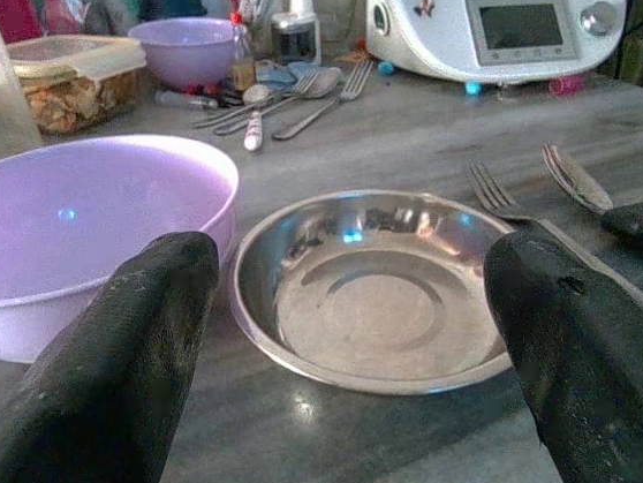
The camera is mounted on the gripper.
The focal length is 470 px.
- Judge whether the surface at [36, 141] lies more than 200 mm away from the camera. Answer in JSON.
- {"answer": true}
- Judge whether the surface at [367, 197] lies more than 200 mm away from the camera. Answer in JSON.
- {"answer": true}
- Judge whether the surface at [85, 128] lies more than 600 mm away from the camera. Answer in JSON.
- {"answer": false}
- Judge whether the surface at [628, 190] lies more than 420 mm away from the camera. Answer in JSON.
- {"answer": false}
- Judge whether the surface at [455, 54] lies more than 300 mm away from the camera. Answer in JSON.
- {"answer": true}
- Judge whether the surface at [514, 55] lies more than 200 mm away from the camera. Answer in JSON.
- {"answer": true}
